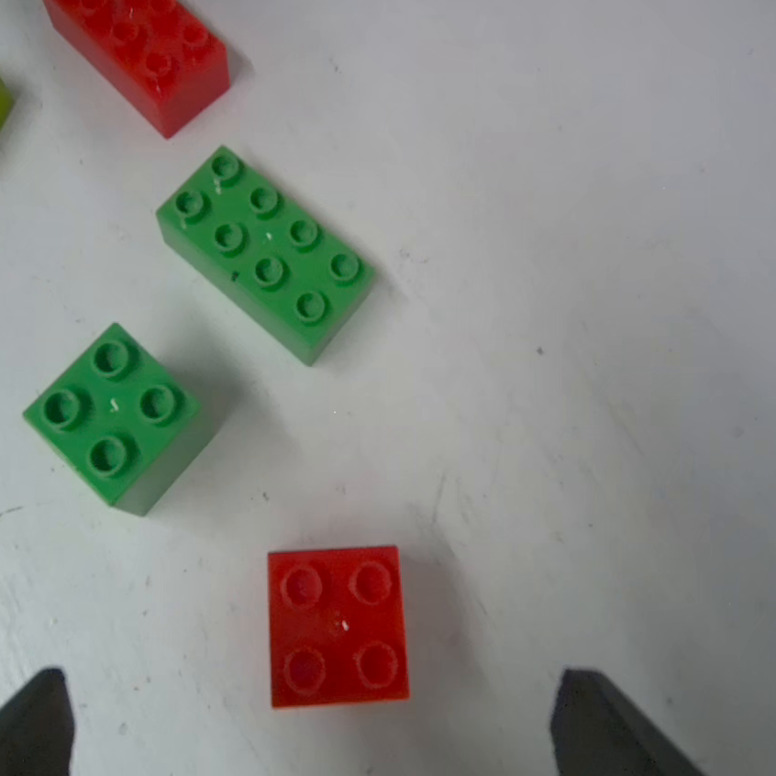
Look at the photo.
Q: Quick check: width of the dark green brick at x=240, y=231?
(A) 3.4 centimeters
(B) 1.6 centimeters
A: A
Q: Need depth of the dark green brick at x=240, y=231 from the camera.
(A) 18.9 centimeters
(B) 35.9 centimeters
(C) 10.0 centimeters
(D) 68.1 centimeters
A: A
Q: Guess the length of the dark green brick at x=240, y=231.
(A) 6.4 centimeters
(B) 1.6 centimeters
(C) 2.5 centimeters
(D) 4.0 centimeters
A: A
